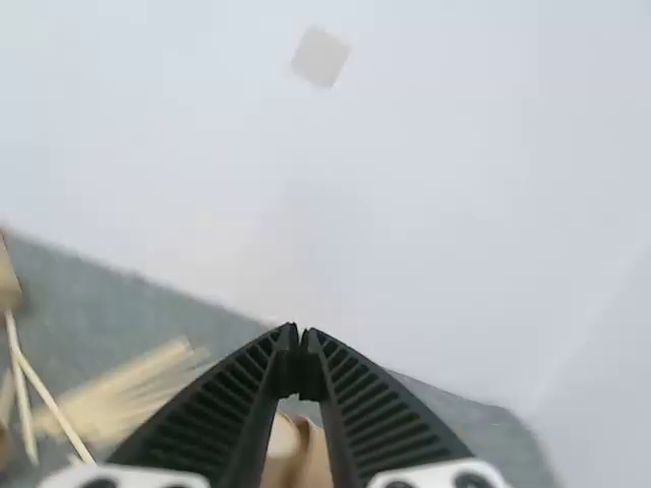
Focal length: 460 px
Q: Between point (49, 371) and point (145, 248), what's closest to the camera?
A: Of the two, point (49, 371) and point (145, 248), the one nearest the camera is point (49, 371).
Q: Give me the range from the camera to the wall at (407, 154).
A: The wall at (407, 154) lies at roughly 614 mm from the camera.
Q: Give the depth of point (286, 265) relative to the camera.
A: The depth of point (286, 265) is 660 mm.
Q: I'd like to know the distance between point (177, 95) and the wall at (407, 154).
A: The vector from point (177, 95) to the wall at (407, 154) has a length of 303 mm.
Q: Estimate the distance from the camera to point (251, 110).
A: Measured from the camera, point (251, 110) is 587 mm away.
Q: Where along the depth axis is point (530, 116), counting from the camera?
A: The distance from the camera to point (530, 116) comes out to 605 mm.
Q: How far are point (530, 116) and point (286, 265) from each other?
A: Point (286, 265) lies at a distance from point (530, 116) of about 382 mm.
Q: Point (48, 57) is how far from the camera?
A: The distance from the camera to point (48, 57) is 554 mm.
